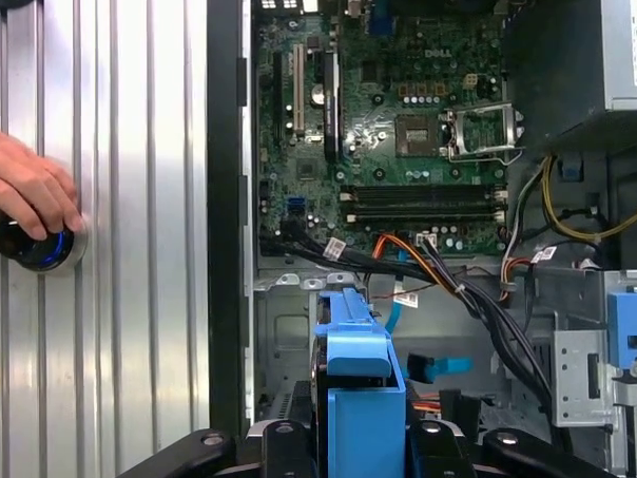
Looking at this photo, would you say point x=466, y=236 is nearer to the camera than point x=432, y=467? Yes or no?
No.
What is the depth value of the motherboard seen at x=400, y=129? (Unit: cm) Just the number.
41.1
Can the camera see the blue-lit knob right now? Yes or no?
Yes.
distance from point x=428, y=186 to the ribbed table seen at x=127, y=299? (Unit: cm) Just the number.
32.7
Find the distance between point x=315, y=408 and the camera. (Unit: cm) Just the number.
12.8
